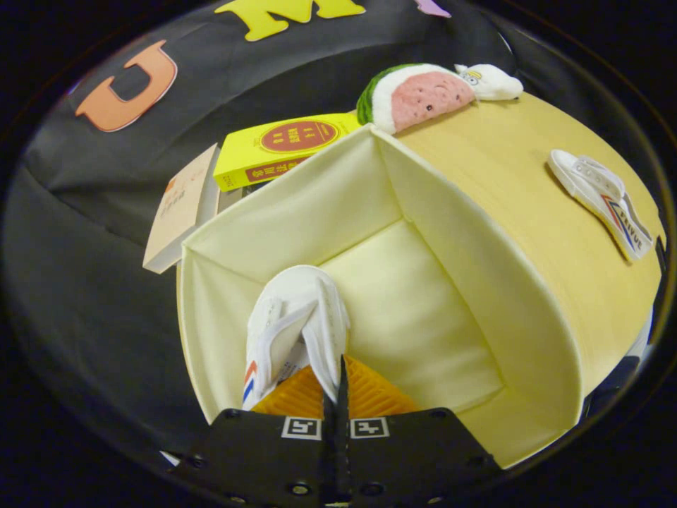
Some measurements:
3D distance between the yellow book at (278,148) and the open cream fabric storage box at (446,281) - 32.1 cm
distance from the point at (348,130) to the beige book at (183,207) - 31.9 cm
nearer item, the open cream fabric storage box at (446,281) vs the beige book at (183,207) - the open cream fabric storage box
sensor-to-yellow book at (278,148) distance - 31.2 cm
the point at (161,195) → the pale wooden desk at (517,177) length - 88.2 cm
